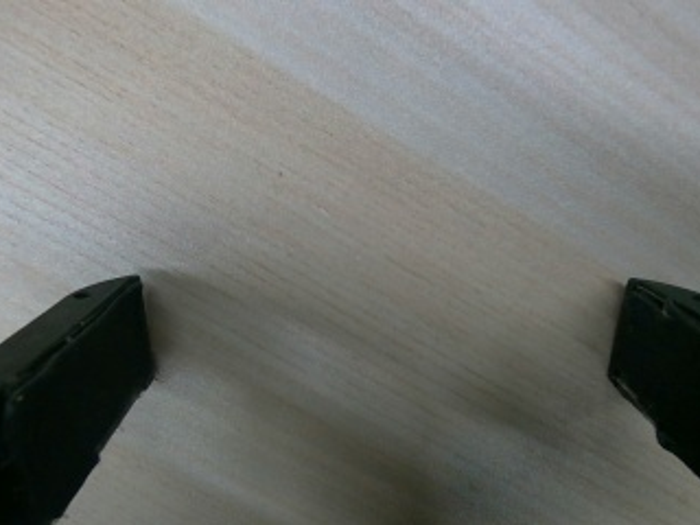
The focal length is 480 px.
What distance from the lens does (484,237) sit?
92 millimetres

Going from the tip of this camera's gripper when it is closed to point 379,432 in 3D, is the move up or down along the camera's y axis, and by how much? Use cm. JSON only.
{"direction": "down", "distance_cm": 2.8}

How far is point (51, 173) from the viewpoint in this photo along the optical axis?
89mm

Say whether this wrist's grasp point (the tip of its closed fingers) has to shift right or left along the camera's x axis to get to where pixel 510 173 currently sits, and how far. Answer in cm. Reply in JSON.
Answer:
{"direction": "right", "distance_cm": 2.5}

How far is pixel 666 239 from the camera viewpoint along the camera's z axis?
0.306 feet

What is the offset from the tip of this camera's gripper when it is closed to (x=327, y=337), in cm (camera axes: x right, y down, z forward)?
(-1.0, 0.9, -1.8)

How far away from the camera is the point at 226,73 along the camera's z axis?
87 mm

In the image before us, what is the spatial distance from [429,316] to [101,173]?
6.9 centimetres

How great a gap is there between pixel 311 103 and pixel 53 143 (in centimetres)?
5.0

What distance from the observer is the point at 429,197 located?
91mm

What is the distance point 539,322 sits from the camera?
95mm

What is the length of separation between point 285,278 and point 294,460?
38 mm

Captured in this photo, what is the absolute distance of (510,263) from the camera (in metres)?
0.093

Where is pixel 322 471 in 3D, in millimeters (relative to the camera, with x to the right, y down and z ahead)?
(-6, 43, 98)

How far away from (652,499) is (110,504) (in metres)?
0.114

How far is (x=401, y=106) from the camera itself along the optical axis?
3.50 inches

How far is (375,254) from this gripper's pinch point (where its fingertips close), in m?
0.022

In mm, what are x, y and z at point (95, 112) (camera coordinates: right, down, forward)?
(-48, -28, 88)

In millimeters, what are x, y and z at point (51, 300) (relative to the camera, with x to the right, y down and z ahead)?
(-59, 8, 92)

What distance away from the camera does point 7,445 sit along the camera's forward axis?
51 millimetres

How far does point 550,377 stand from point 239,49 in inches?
3.44

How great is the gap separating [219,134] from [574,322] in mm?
78
